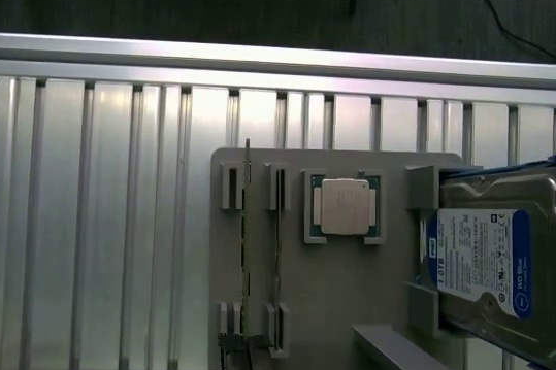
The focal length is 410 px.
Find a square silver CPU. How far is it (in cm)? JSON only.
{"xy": [345, 206], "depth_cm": 31.5}
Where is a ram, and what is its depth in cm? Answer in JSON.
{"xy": [276, 254], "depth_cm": 31.8}
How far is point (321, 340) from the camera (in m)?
0.324
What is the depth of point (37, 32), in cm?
118.3
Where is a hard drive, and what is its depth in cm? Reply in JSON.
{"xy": [489, 263], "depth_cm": 24.3}
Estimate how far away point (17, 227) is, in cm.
32.7
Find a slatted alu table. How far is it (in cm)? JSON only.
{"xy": [51, 254], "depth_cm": 32.7}
